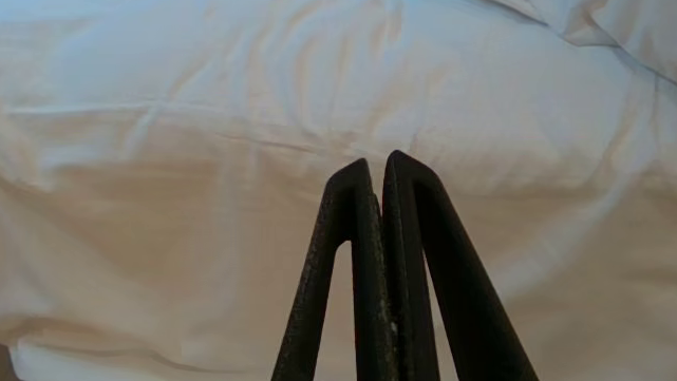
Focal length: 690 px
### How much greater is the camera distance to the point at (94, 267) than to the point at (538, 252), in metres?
around 0.071 m

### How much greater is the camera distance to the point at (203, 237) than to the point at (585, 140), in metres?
around 0.066 m

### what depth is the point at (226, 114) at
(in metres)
around 0.423 m

